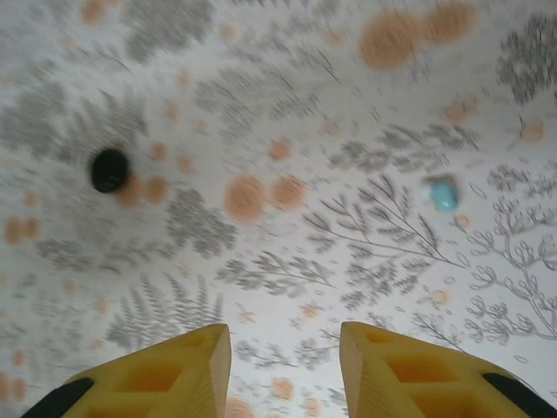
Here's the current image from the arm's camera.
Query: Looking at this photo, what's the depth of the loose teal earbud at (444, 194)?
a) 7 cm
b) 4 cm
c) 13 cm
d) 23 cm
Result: d
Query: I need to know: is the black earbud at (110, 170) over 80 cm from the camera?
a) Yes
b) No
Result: b
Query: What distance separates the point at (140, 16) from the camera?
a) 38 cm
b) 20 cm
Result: a
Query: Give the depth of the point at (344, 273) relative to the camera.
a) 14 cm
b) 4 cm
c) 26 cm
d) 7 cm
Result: c
